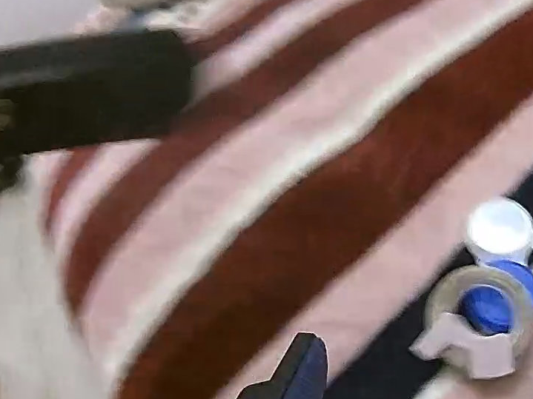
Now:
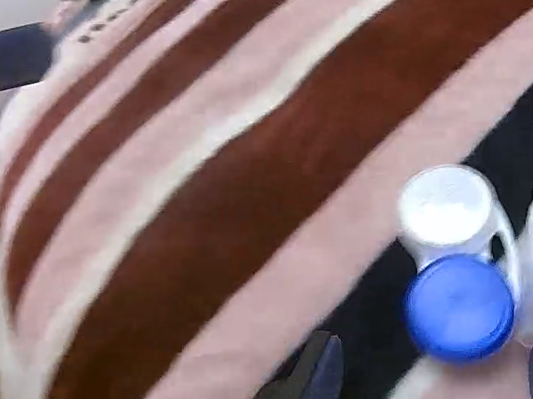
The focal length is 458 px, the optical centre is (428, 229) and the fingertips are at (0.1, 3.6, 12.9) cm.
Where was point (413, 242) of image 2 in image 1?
[475, 249]
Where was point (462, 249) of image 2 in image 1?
[509, 257]
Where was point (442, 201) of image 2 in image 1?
[498, 223]
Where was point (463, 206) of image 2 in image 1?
[512, 228]
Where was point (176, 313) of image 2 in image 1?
[284, 294]
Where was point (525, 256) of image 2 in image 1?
out of view
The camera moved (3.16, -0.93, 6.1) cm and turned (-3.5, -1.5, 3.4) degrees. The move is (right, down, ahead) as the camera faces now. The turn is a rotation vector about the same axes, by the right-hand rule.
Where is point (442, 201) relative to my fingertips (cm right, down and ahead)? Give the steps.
Match in image 1: (498, 223)
Lens distortion: small
Corrected for the turn = (498, 223) rotated by (3.5, 1.5, -3.4) degrees = (509, 190)
Parallax in x = 509 − 442 = 67 px
Pixels from centre = 509 − 428 = 81 px
Depth = (focal length × move right − pixels from centre × move ahead) ÷ parallax = (458 × 3.16 − 81 × 6.1) ÷ 67 = (1447.28 − 494.1) ÷ 67 = 953.18 ÷ 67 = 14.2 cm
Right of the camera = (x − centre x) × depth ÷ focal length = (442 − 428) × 14.2 ÷ 458 = 0.4 cm
Down from the camera = (y − centre y) × depth ÷ focal length = (201 − 229) × 14.2 ÷ 458 = -0.9 cm
Offset = (right, down, depth) − fingertips = (0.4, -0.9, 14.2) − (0.1, 3.6, 12.9) = (0.3, -4.5, 1.3) cm
If I closed now, would that point be between the fingertips? no
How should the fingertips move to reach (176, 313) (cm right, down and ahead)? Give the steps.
Match in image 1: (284, 294)
Lens distortion: too large to triangulate
Estimated depth ≈ 14.7 cm
Right of the camera ≈ -9.2 cm
Down from the camera ≈ 3.1 cm
Offset = (right, down, depth) − fingertips = (-9.2, 3.1, 14.7) − (0.1, 3.6, 12.9) = (-9.3, -0.5, 1.8) cm
If I closed now, would that point be between the fingertips? no
